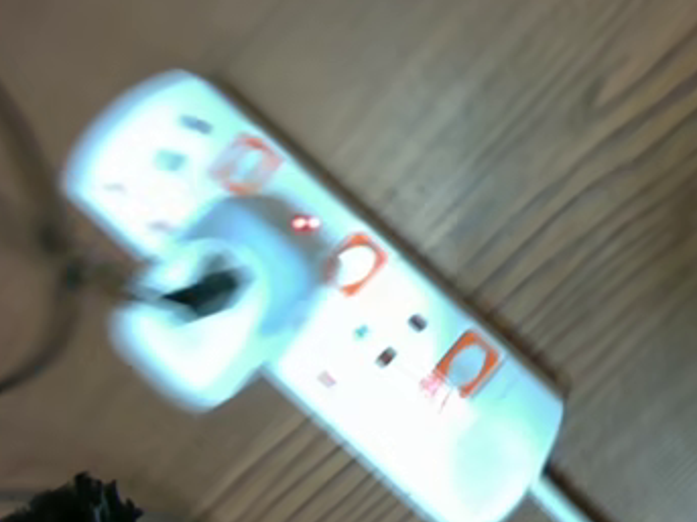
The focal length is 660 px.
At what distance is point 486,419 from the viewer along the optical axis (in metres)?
0.232

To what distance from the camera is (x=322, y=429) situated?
0.281m

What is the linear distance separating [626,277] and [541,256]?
3.3 cm

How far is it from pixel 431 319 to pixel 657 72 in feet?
0.398

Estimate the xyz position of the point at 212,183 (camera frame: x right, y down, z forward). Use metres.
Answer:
(-0.048, -0.028, 0.253)

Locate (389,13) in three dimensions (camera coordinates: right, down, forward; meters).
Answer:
(0.016, -0.094, 0.251)

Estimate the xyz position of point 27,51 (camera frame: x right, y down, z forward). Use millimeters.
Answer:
(-132, -87, 300)

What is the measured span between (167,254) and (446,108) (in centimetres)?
11.3

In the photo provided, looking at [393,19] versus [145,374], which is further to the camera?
[145,374]

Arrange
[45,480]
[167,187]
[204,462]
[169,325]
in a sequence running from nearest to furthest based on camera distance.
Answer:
[169,325]
[167,187]
[204,462]
[45,480]

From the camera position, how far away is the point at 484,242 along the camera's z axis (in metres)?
0.250

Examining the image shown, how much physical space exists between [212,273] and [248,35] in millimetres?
106

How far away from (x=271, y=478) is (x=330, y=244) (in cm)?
11.4

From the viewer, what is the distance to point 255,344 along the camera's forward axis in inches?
8.75

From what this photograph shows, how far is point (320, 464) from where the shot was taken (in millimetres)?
283

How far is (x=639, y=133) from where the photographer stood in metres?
0.229

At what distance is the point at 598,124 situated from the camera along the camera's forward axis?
0.764 ft

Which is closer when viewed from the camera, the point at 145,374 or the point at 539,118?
the point at 539,118

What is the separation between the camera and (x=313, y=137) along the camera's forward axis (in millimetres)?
266

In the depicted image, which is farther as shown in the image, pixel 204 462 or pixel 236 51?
pixel 204 462

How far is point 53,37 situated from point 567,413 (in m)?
0.260

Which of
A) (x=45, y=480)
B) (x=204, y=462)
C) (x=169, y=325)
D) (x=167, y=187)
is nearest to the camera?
(x=169, y=325)

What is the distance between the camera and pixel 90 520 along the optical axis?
0.300 feet
